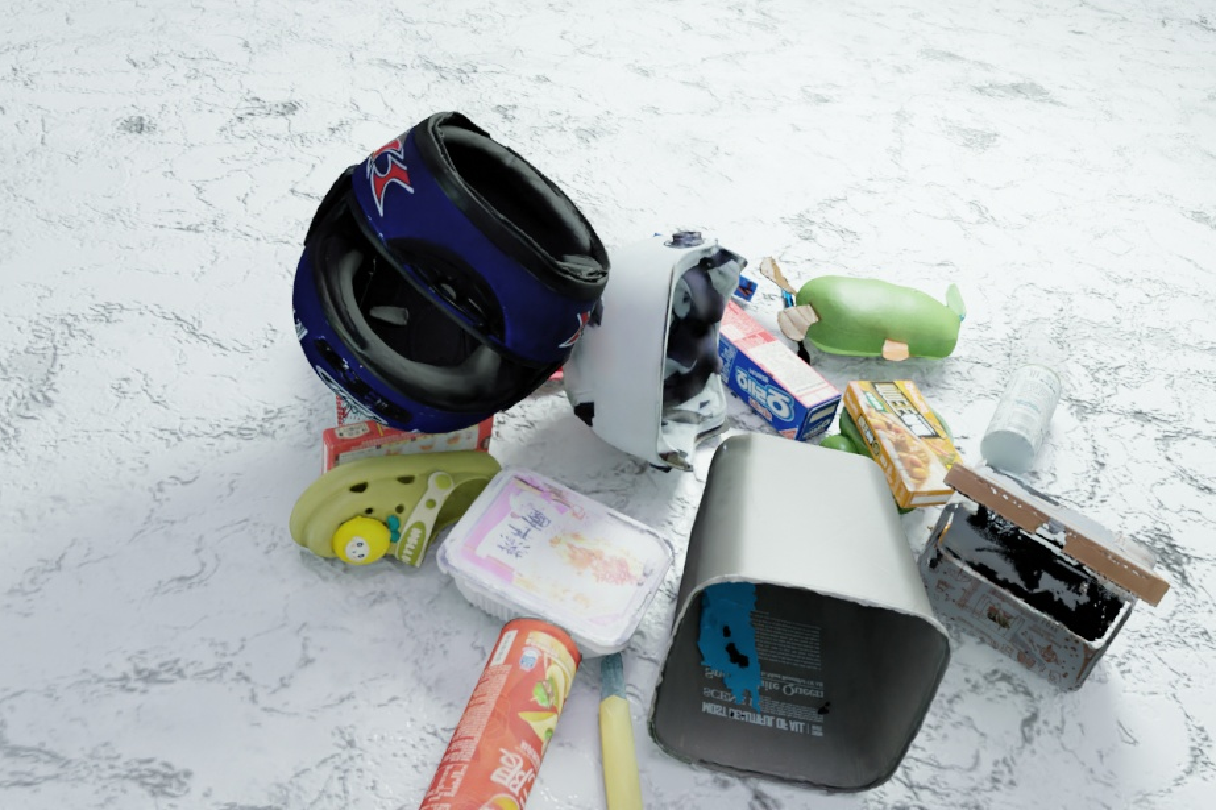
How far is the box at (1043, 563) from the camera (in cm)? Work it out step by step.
Opposite edges: (945, 477), (1158, 605)
Real span ≈ 20.9 cm
Apparent span = sqrt((1158 - 945)^2 + (605 - 477)^2) = 249 px
Focal length ≈ 1210 px
Distance from the camera = focal length * real span / apparent span = 1210 * 20.9 / 249 = 101.6 cm
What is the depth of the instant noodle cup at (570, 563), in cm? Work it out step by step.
Opposite edges: (456, 523), (645, 612)
Real span ≈ 17.6 cm
Apparent span = sqrt((645 - 456)^2 + (612 - 523)^2) = 209 px
Distance from the camera = focal length * real span / apparent span = 1210 * 17.6 / 209 = 101.9 cm
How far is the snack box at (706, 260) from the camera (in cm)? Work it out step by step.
Opposite edges: (655, 236), (749, 301)
Real span ≈ 13.0 cm
Apparent span = sqrt((749 - 655)^2 + (301 - 236)^2) = 114 px
Distance from the camera = focal length * real span / apparent span = 1210 * 13.0 / 114 = 138.0 cm
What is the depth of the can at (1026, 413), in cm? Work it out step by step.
Opposite edges: (1046, 366), (1002, 471)
Real span ≈ 12.4 cm
Apparent span = sqrt((1046 - 1002)^2 + (471 - 366)^2) = 114 px
Distance from the camera = focal length * real span / apparent span = 1210 * 12.4 / 114 = 131.6 cm
